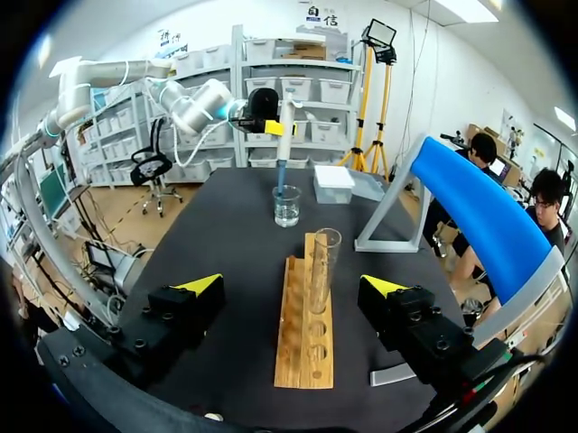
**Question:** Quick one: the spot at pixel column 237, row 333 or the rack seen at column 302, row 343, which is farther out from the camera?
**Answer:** spot at pixel column 237, row 333

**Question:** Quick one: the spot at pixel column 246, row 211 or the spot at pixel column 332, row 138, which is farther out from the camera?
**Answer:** spot at pixel column 332, row 138

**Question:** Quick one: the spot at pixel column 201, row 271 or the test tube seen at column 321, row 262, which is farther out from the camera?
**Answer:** spot at pixel column 201, row 271

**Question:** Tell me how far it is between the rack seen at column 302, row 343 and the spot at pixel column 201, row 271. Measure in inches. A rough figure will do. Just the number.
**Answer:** 10

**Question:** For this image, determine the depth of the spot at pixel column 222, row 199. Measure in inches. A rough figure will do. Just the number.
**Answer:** 22

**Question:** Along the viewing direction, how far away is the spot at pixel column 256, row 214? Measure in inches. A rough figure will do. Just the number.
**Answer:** 20

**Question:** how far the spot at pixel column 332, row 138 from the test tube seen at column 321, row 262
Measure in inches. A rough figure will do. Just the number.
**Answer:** 71

